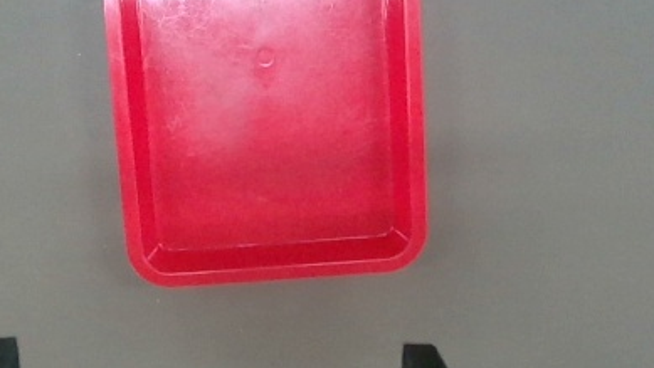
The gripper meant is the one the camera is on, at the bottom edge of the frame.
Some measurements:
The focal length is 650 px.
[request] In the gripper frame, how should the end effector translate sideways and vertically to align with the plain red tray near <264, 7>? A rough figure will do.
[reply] The gripper should go 0.02 meters right and 0.11 meters up.
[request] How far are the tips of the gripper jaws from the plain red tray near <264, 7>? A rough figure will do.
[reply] 0.44 meters from the fingertips.
